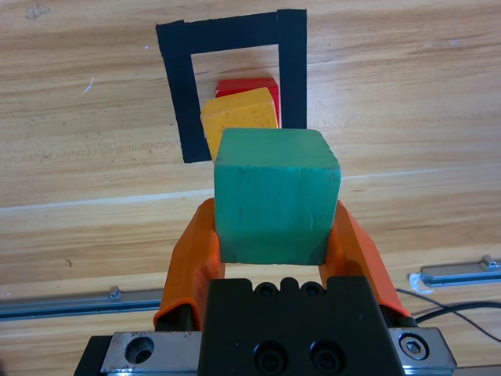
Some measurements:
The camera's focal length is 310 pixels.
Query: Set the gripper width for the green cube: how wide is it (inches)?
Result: 1.6
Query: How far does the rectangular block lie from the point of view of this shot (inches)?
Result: 6.2
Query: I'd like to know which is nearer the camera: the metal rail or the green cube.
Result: green cube
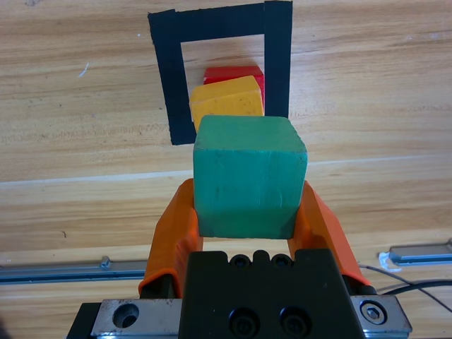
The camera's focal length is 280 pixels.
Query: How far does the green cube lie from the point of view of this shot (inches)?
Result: 3.9
